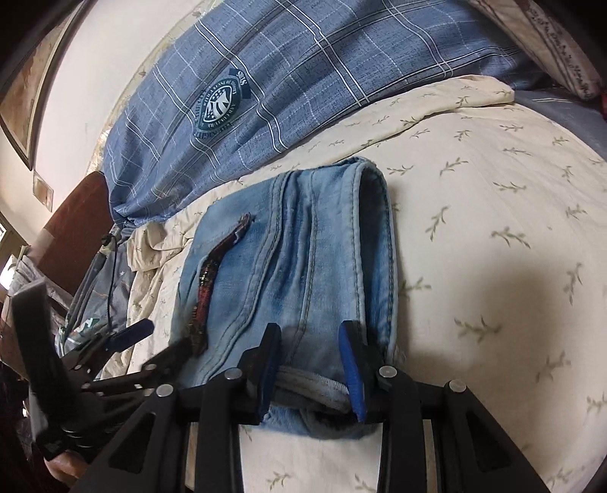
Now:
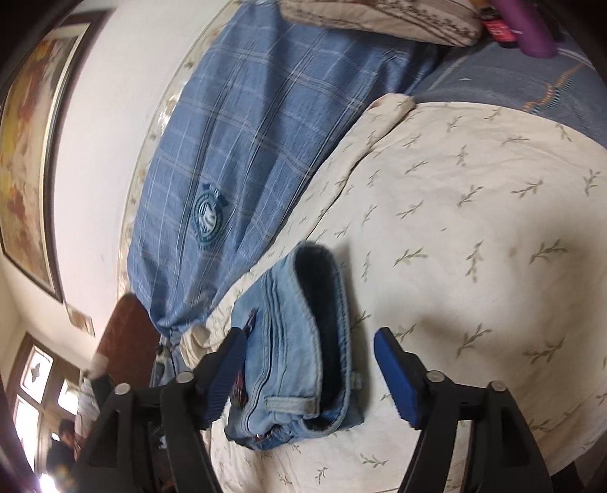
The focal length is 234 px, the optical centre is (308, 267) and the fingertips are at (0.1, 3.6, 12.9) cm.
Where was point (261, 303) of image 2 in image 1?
[265, 212]
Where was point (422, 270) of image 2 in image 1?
[523, 261]
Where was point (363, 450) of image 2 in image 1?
[361, 471]
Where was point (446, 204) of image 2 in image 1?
[554, 205]
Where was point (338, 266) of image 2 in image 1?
[389, 205]
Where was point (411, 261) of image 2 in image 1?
[511, 242]
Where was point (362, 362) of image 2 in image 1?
[404, 342]
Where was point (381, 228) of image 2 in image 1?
[471, 187]
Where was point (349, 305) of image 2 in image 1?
[397, 260]
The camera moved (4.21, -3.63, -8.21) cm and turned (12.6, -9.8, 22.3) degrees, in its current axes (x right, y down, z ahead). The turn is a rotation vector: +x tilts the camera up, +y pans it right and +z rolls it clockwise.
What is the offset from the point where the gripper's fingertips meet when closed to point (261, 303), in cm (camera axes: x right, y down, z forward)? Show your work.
Match in image 1: (265, 212)
Lens distortion: small
With the camera's turn undone = (265, 212) rotated by (-12.6, 9.8, -22.3) degrees = (298, 276)
Shift in x = 298 - 261 = 37 px
Pixels from centre = 298 - 308 = -10 px
Depth = (focal length · move right - pixels from centre · move ahead) / shift = (234 · 4.21 - (-10) · (-8.21)) / 37 = (985.14 - 82.1) / 37 = 903.04 / 37 = 24.4 cm
Right of the camera = (x - centre x) · depth / focal length = (261 - 308) · 24.4 / 234 = -4.9 cm
Down from the camera = (y - centre y) · depth / focal length = (303 - 267) · 24.4 / 234 = 3.8 cm
Offset = (right, down, depth) - fingertips = (-4.9, 3.8, 24.4) - (0.1, 3.6, 12.9) = (-5.0, 0.2, 11.5) cm
If I closed now, would that point be between the fingertips? no
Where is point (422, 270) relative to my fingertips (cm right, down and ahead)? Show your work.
Match in image 1: (523, 261)
Lens distortion: too large to triangulate
Depth ≈ 15.1 cm
Right of the camera ≈ 8.1 cm
Down from the camera ≈ 0.3 cm
Offset = (right, down, depth) - fingertips = (8.1, 0.3, 15.1) - (0.1, 3.6, 12.9) = (8.0, -3.3, 2.2) cm
If I closed now, would that point be between the fingertips? no
